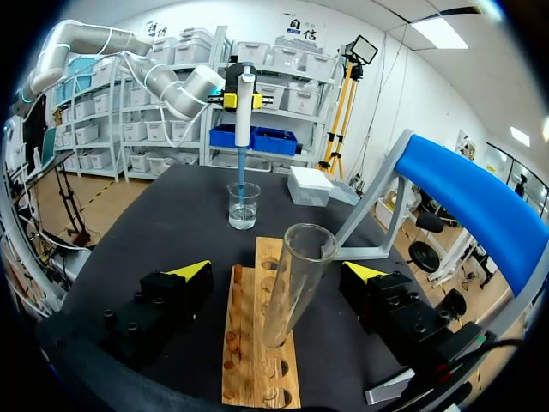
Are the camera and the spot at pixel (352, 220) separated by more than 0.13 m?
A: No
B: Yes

B: Yes

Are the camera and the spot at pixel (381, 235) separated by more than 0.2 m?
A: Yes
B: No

A: Yes

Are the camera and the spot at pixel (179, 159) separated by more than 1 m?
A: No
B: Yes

B: Yes

